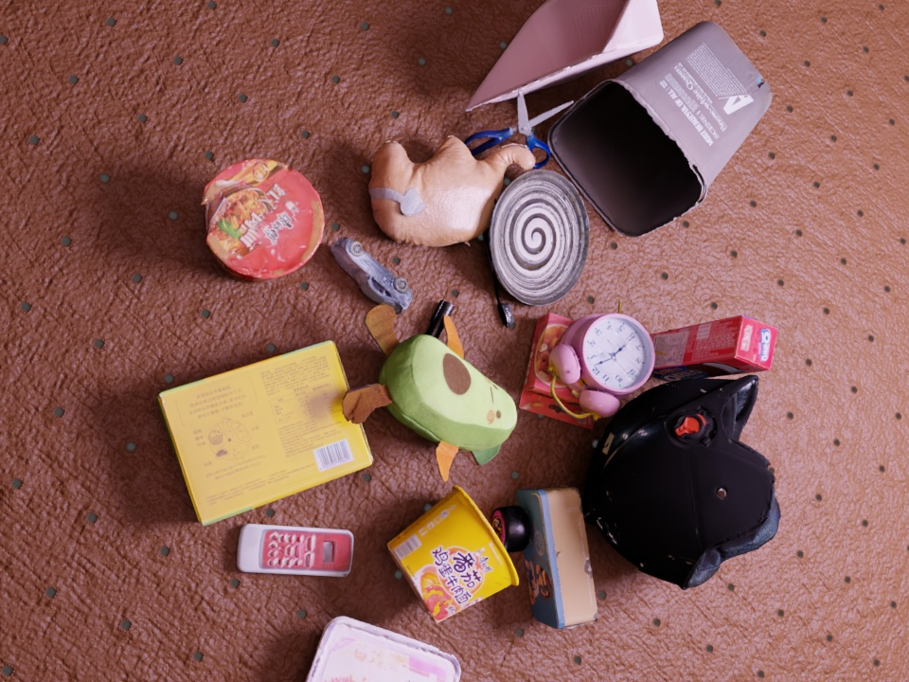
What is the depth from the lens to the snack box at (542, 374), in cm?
114.8
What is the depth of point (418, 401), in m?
1.00
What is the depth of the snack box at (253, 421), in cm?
100.9
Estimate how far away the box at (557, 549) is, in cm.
108.5
